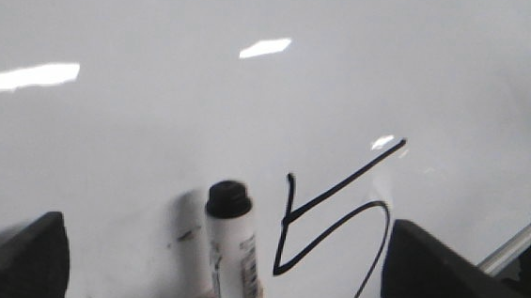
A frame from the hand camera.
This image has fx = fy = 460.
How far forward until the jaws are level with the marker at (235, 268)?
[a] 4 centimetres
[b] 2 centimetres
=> [a] 4 centimetres
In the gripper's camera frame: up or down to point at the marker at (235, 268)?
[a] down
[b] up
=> [a] down
